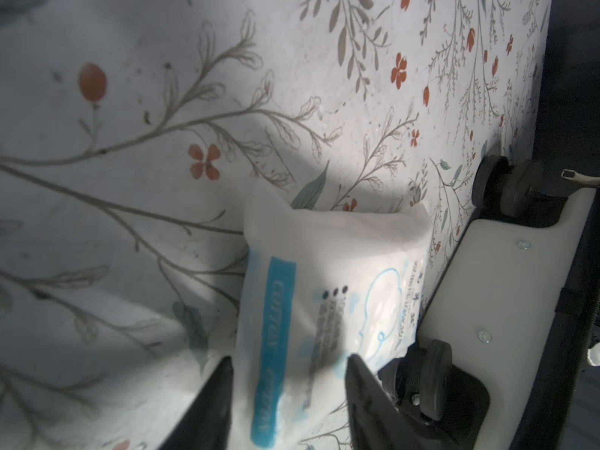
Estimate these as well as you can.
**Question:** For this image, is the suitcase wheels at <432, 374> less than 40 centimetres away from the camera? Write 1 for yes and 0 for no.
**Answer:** 1

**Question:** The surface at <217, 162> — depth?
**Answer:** Roughly 8.6 centimetres

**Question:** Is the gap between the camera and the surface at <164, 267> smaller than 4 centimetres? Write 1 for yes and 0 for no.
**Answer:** 0

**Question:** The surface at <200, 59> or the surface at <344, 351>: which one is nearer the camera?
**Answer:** The surface at <200, 59>

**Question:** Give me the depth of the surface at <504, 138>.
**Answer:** Roughly 33.4 centimetres

